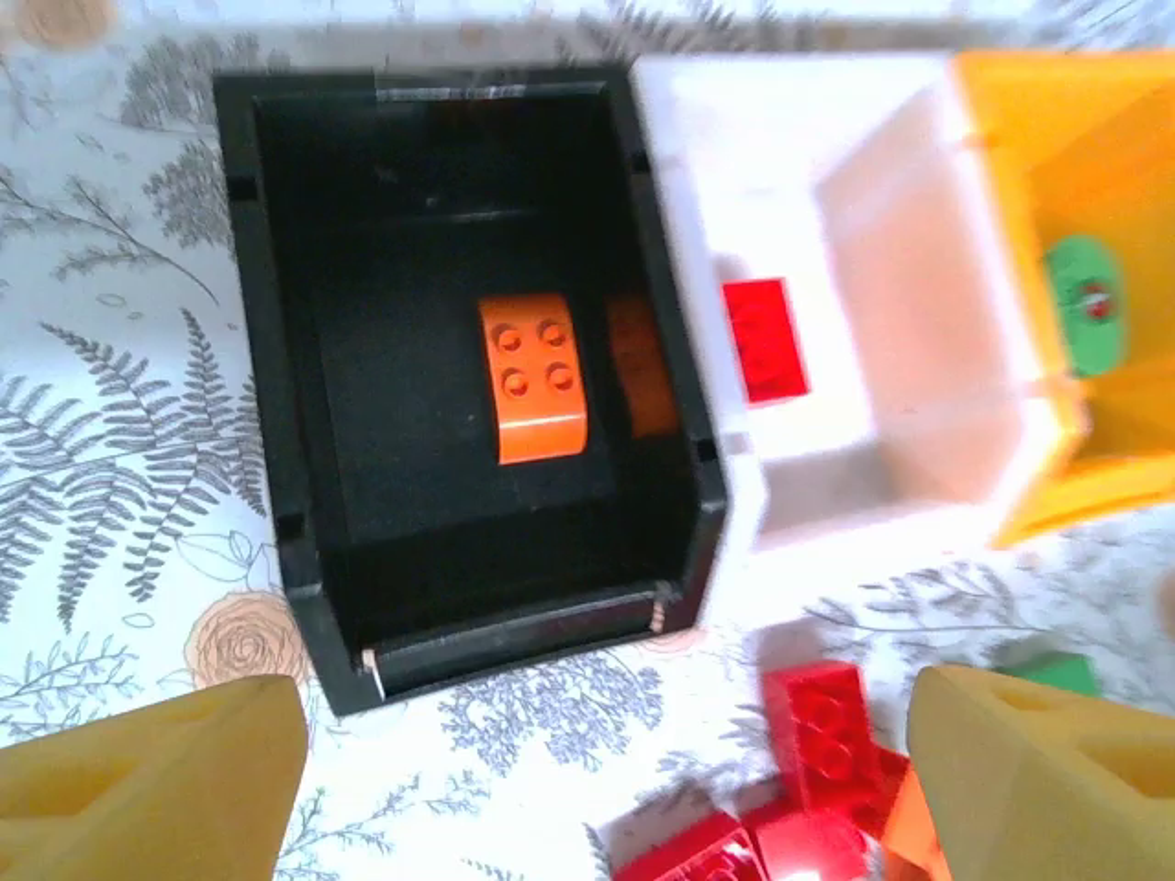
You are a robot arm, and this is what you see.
<question>How wide do my fingers need to spread to hold the orange lego @ x=537, y=380 in m?</question>
<answer>0.031 m.</answer>
<question>Say the depth of the orange lego @ x=537, y=380. In m, please.</question>
<answer>0.254 m.</answer>
<question>What's the z-distance of the red lego @ x=757, y=303 from the camera in m?</question>
<answer>0.276 m.</answer>
